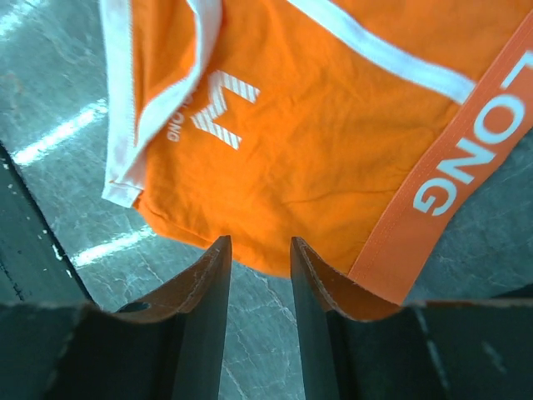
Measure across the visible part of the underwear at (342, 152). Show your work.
True size ≈ 21.0 cm
Opposite edges: (107, 152), (510, 152)
Size in pixels = 510 - 107 = 403 px
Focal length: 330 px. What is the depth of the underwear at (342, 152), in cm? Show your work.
Depth = focal length × true size / size in pixels = 330 × 21.0 / 403 = 17.2 cm
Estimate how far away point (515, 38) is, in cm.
13.2
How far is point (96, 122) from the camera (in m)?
0.201
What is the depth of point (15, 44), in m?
0.199
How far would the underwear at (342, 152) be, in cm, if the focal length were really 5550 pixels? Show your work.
Depth = focal length × true size / size in pixels = 5550 × 21.0 / 403 = 289.2 cm
